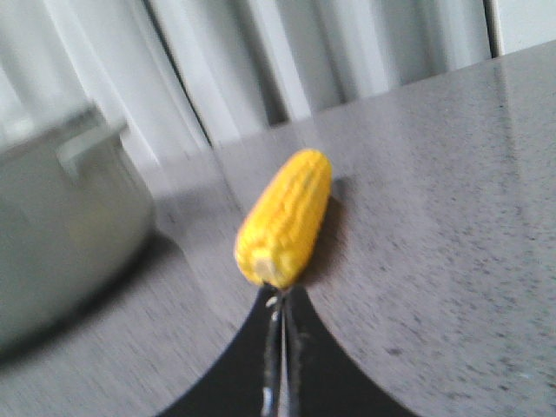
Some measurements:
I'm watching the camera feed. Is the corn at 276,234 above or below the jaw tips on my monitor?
Above.

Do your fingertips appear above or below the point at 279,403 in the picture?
Above.

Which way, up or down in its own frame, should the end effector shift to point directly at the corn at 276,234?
Down.

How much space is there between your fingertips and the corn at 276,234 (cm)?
15.0 centimetres.

